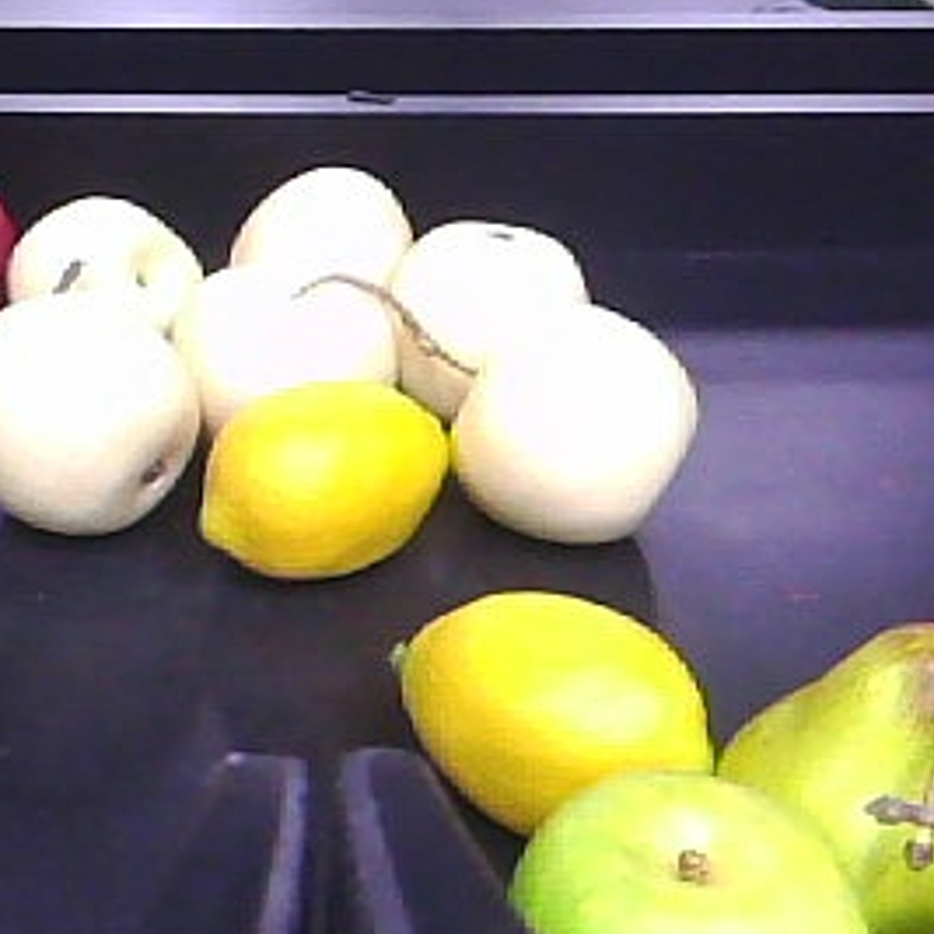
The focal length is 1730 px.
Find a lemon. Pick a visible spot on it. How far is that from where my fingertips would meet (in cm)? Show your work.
Where the fingertips would meet: at (314, 889), depth ≈ 12.0 cm
Lemon: at (323, 473), depth ≈ 55.9 cm
Ahead = object depth - fingertip depth = 55.9 - 12.0 = 43.9 cm
Right of the fingertips ≈ 0.3 cm
Down from the fingertips ≈ -2.5 cm
Total distance = √(ahead² + right² + down²) = √(43.9² + 0.3² + (-2.5)²) = 44.0 cm
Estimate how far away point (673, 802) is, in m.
0.40
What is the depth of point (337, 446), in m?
0.56
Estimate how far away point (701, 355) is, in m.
0.74
